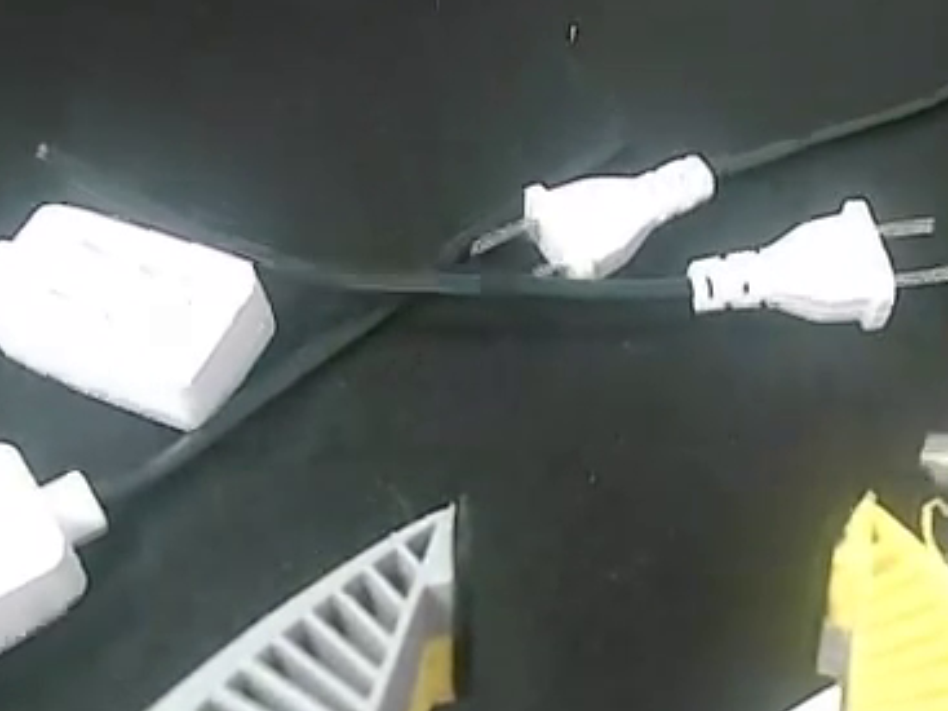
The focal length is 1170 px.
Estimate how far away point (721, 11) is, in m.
0.285
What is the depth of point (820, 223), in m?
0.235
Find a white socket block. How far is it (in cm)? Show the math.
Location: (148, 321)
Edge pixels: (90, 393), (150, 231)
Size in the image = sqrt((150 - 90)**2 + (393 - 231)**2) = 173 px
Actual size ~ 3.2 cm
Depth = focal length * actual size / size in the image = 1170 * 3.2 / 173 = 21.6 cm
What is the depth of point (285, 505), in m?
0.214
